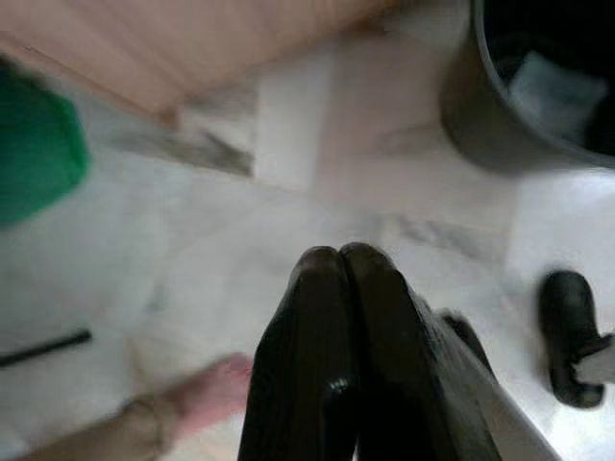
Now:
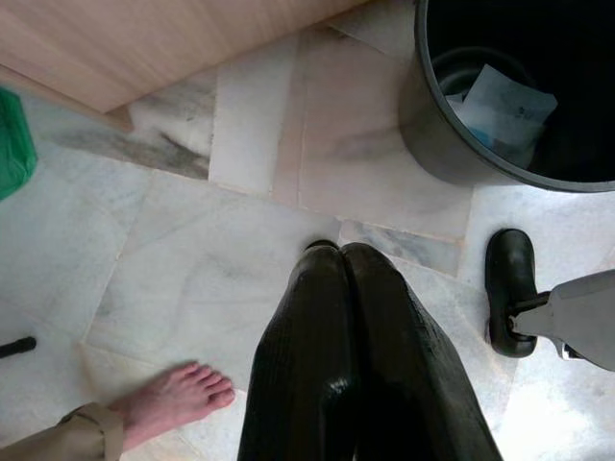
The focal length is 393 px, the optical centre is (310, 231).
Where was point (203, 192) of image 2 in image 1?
[247, 189]
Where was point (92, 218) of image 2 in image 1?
[142, 217]
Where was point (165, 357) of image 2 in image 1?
[213, 351]
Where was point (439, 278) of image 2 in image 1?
[485, 270]
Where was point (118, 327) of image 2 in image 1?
[168, 322]
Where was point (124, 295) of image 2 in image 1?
[173, 290]
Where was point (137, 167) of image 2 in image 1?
[184, 167]
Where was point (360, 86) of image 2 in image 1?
[401, 81]
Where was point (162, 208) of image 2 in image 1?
[208, 206]
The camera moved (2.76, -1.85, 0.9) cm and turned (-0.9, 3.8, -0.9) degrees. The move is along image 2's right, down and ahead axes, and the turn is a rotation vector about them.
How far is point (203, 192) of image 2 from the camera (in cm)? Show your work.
Match in image 1: (247, 189)
Lens distortion: small
Corrected for the turn = (247, 189) rotated by (0.9, -3.8, 0.9) degrees = (221, 181)
Parallax in x = 221 - 203 = 18 px
Pixels from centre = 221 - 310 = -89 px
Depth = (focal length · move right - pixels from centre · move ahead) / parallax = (393 · 2.76 - (-89) · 0.9) / 18 = (1084.68 - (-80.1)) / 18 = 1164.78 / 18 = 64.7 cm
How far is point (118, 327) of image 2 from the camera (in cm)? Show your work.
Match in image 1: (168, 322)
Lens distortion: small
Corrected for the turn = (168, 322) rotated by (0.9, -3.8, 0.9) degrees = (137, 315)
Parallax in x = 137 - 118 = 19 px
Pixels from centre = 137 - 310 = -173 px
Depth = (focal length · move right - pixels from centre · move ahead) / parallax = (393 · 2.76 - (-173) · 0.9) / 19 = (1084.68 - (-155.7)) / 19 = 1240.38 / 19 = 65.3 cm
